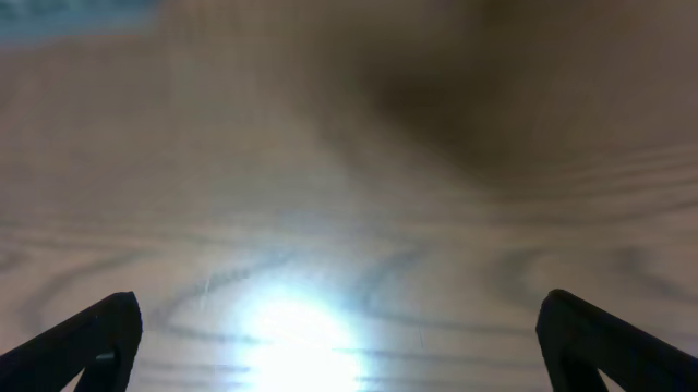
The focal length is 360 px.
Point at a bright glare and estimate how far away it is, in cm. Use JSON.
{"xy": [299, 364], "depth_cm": 23.8}
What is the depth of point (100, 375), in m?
0.082
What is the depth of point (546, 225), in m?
0.227
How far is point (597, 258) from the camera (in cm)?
22.5
